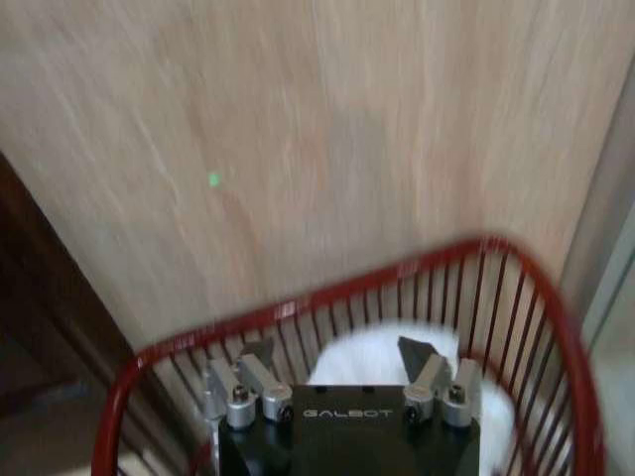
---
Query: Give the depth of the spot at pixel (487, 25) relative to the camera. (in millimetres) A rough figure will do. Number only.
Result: 227
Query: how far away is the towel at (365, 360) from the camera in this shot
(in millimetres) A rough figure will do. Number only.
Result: 305
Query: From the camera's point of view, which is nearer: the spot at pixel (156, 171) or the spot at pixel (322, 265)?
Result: spot at pixel (156, 171)
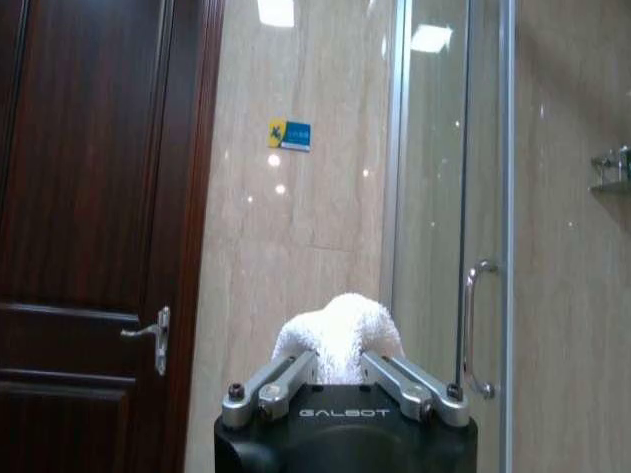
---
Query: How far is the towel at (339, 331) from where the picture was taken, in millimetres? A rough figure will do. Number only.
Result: 179
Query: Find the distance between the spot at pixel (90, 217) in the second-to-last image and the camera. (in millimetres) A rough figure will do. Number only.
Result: 268
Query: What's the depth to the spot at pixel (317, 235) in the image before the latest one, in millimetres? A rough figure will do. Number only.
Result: 301
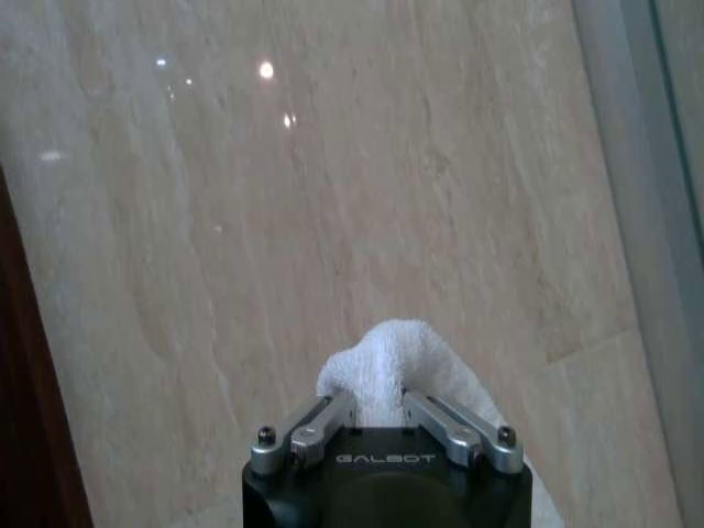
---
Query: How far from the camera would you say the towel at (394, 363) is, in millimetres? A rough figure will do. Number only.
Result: 181
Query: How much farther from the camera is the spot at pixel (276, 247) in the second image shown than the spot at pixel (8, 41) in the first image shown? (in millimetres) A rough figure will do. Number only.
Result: 708
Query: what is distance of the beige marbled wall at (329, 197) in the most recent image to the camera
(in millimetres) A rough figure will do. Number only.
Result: 298
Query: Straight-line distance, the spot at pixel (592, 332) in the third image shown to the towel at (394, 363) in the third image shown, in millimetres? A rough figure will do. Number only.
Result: 217
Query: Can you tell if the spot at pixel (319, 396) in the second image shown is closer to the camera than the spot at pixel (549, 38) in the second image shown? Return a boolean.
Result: true
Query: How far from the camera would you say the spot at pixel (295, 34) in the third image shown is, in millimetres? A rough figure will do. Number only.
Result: 294
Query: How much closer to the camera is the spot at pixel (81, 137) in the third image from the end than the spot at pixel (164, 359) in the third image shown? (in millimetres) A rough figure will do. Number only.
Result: 65
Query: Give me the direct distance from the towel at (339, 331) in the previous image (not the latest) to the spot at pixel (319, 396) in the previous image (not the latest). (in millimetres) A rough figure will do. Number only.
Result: 43
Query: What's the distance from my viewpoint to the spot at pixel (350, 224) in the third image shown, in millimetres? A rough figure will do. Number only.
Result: 298
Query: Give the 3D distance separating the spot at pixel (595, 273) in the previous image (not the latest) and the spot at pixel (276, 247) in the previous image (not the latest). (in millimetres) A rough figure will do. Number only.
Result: 952
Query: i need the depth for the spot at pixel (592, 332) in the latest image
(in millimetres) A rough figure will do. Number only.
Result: 300
